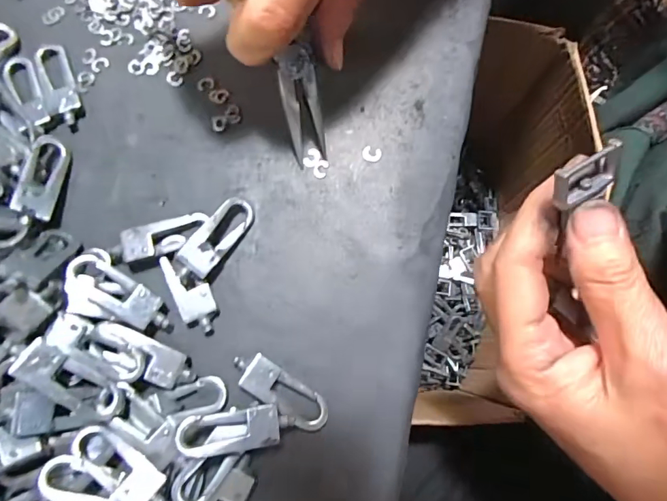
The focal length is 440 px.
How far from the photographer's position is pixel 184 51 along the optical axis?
8.39 inches

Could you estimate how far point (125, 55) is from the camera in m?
0.21

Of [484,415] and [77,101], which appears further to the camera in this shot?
[484,415]

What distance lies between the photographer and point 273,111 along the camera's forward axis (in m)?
0.21

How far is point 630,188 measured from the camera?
0.971ft

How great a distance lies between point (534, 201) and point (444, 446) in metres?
0.21

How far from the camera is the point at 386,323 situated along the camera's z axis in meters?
0.20

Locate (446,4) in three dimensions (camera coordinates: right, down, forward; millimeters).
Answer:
(57, -125, 225)

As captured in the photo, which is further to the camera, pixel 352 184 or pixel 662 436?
pixel 352 184

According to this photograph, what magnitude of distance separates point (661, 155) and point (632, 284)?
0.635ft

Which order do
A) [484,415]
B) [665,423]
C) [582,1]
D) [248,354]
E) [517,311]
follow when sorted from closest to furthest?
[665,423], [517,311], [248,354], [484,415], [582,1]

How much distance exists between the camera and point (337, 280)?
7.79 inches

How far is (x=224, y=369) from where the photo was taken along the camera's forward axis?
0.18 m

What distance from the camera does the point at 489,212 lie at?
1.547 feet

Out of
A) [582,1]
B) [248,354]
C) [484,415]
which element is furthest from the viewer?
[582,1]

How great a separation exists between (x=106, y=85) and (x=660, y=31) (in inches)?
15.14

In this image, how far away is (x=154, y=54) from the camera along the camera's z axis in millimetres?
212

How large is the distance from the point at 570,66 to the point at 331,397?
290 mm

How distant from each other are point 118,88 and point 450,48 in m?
0.16

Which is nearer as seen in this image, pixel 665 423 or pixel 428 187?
pixel 665 423

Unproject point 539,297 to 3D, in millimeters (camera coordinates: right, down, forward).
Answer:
(76, 17, 164)

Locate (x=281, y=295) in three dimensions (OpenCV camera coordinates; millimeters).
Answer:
(-23, 20, 195)

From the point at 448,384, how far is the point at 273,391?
1.045 feet
